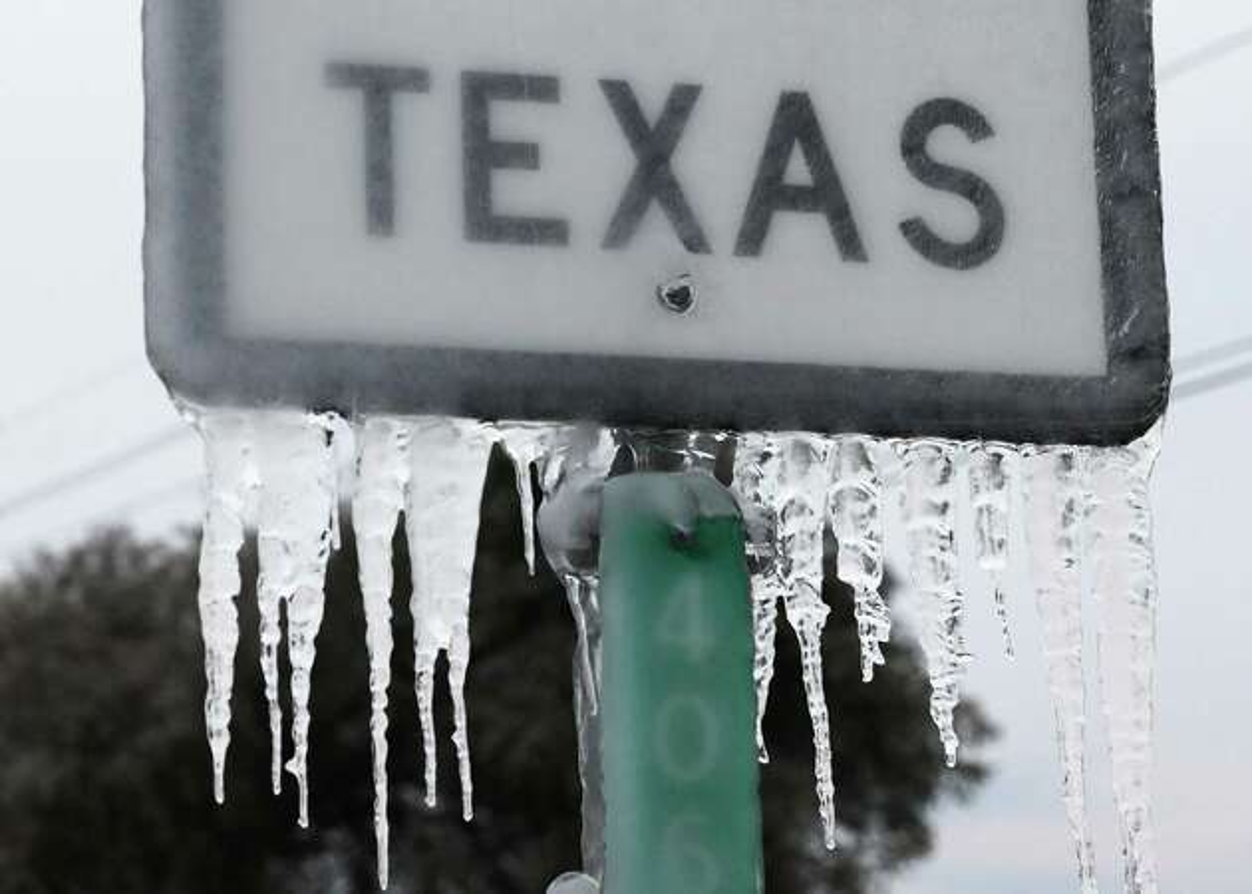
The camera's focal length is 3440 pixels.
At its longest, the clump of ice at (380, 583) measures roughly 0.28 metres.
